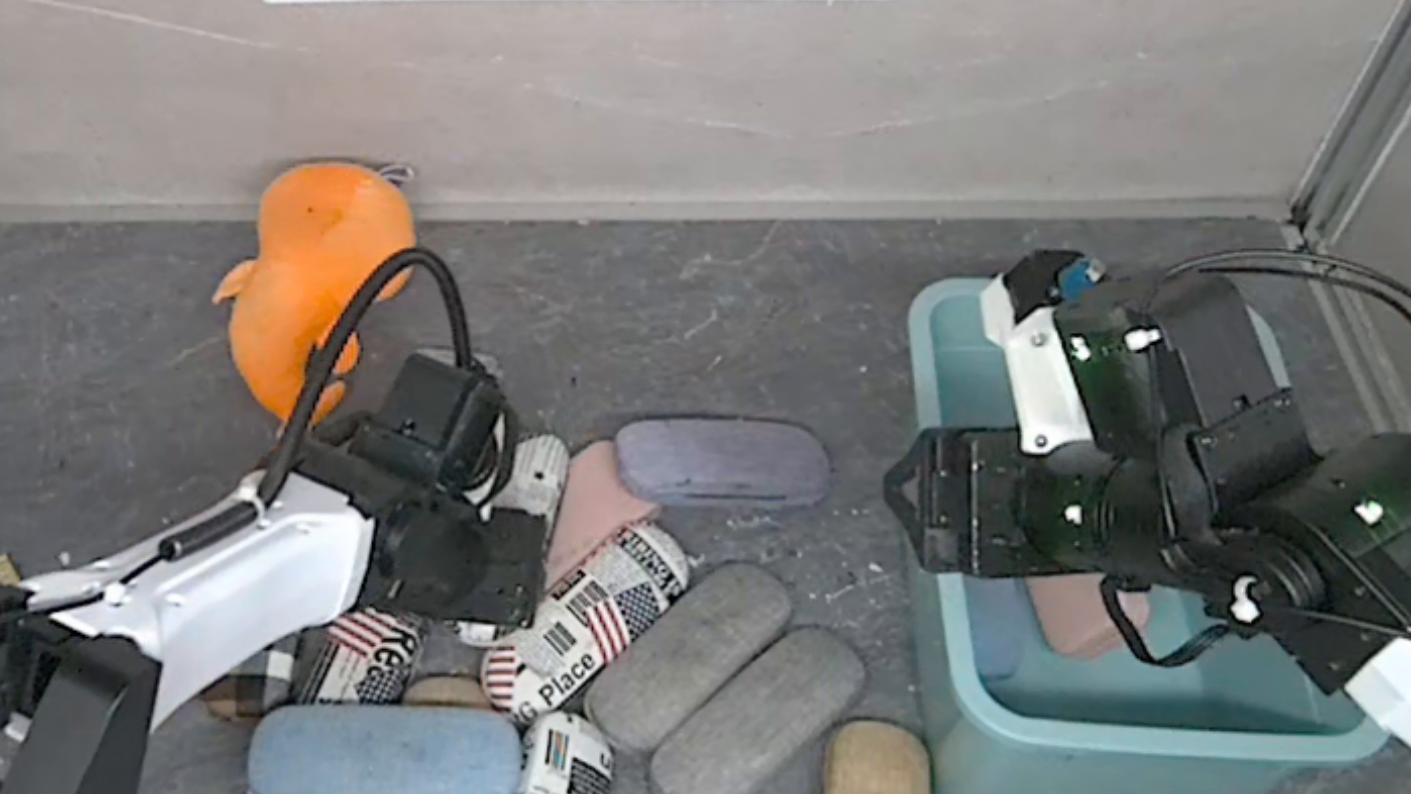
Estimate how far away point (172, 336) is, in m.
1.154
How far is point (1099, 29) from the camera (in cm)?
112.7
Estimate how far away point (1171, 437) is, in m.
0.557
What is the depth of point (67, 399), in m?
1.112
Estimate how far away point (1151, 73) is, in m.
1.168
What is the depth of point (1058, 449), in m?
0.658
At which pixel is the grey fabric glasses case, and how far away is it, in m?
(780, 706), 0.916 m
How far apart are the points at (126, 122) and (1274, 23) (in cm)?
90.7
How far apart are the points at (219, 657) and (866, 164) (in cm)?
80.8
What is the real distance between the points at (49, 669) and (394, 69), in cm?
72.9
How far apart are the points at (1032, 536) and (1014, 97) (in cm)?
62.7
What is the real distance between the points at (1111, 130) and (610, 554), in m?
0.571
